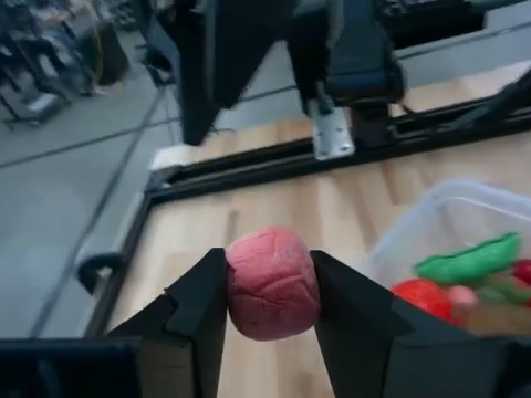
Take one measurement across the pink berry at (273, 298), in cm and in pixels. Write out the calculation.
Actual size ≈ 3.2 cm
Edge pixels: (262, 229), (280, 338)
Size in pixels = sqrt((280 - 262)^2 + (338 - 229)^2) = 110 px
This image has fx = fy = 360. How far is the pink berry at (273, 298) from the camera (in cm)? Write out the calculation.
Depth = focal length * actual size / size in pixels = 360 * 3.2 / 110 = 10.5 cm
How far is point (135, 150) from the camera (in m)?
2.586
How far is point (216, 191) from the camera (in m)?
0.616
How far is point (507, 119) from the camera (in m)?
0.464
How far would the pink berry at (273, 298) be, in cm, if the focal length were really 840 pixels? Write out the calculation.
Depth = focal length * actual size / size in pixels = 840 * 3.2 / 110 = 24.4 cm
